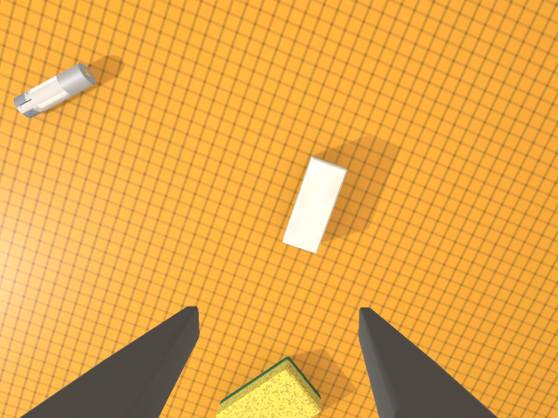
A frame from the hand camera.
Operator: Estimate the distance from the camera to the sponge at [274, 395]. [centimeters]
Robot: 39.9
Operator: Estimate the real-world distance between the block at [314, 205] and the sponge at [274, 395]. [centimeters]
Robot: 20.7
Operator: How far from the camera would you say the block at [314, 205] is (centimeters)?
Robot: 35.1
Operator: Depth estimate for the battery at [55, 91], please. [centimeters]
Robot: 36.3
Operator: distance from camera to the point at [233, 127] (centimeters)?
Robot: 37.7
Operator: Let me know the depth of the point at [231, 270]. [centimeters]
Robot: 40.4
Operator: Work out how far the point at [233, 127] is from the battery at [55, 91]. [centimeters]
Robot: 16.1
